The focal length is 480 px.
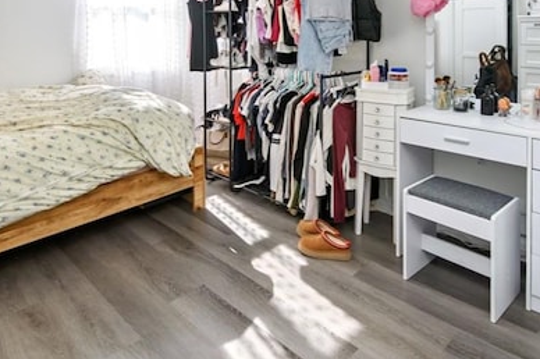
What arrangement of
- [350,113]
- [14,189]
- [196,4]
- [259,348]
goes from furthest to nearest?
[196,4] → [350,113] → [14,189] → [259,348]

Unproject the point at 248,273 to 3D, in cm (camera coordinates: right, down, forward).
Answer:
(-11, 49, 256)

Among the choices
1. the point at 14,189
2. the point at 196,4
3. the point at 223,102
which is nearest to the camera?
the point at 14,189

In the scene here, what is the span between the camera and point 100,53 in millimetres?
4363

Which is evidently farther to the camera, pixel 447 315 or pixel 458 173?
pixel 458 173

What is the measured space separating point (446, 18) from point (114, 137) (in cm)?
203

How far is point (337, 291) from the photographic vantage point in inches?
93.3

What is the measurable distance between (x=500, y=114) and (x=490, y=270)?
792mm

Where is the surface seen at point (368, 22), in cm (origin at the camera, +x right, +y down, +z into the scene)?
(61, -97, 290)

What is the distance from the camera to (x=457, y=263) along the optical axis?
7.92ft

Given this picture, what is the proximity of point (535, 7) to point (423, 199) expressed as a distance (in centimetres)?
111

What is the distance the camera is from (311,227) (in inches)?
114

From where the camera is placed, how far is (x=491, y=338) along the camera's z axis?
1.99m

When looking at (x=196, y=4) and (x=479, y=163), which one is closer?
(x=479, y=163)

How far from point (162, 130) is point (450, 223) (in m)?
1.78

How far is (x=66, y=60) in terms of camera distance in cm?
427

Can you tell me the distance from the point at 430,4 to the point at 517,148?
1019mm

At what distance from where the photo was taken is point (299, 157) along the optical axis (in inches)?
122

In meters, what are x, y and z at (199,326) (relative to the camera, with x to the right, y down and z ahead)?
(-0.30, 0.63, 2.13)

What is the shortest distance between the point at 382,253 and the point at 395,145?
0.62 metres

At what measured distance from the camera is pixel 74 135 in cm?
270

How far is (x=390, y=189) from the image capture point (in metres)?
3.26

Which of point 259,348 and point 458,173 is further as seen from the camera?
point 458,173
